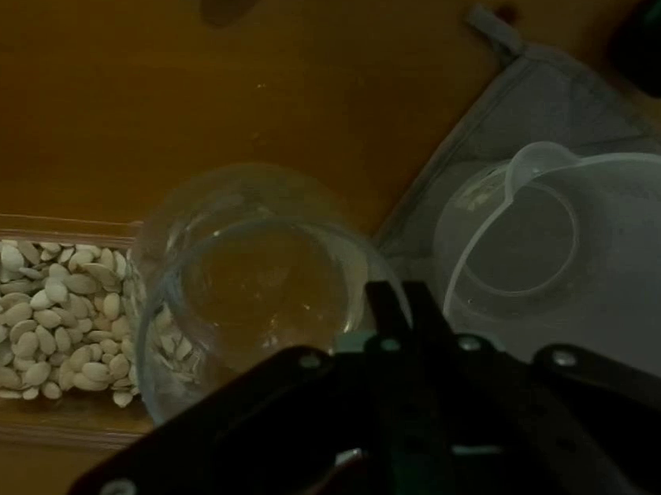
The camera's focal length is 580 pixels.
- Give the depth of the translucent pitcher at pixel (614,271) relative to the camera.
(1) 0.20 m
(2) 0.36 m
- (2) 0.36 m
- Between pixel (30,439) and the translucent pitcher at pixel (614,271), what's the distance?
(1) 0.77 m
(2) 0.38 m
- (2) 0.38 m
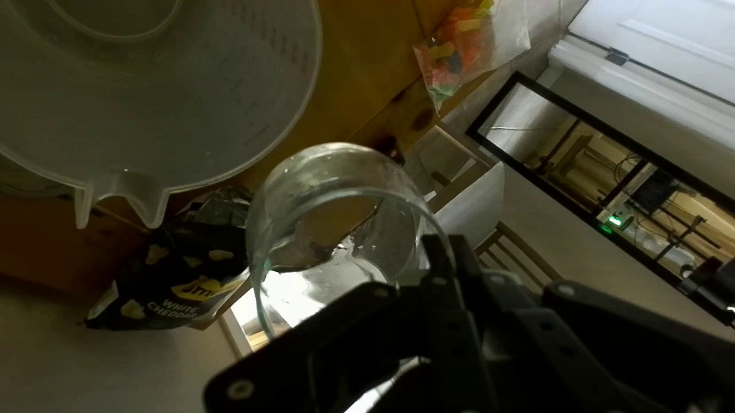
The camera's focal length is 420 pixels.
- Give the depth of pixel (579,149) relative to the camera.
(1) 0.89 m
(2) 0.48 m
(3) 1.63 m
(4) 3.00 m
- (4) 3.00 m
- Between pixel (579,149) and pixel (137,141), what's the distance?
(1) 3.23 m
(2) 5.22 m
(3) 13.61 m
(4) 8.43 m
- (1) 3.23 m
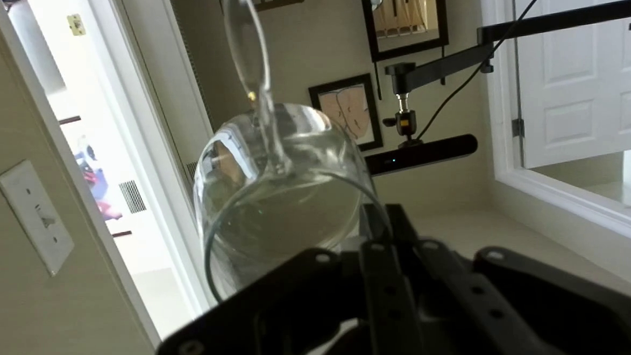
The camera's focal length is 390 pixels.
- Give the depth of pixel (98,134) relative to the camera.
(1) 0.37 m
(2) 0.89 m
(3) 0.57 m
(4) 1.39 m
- (4) 1.39 m
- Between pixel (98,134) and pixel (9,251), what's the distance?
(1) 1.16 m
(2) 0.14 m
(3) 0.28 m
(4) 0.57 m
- (1) 1.16 m
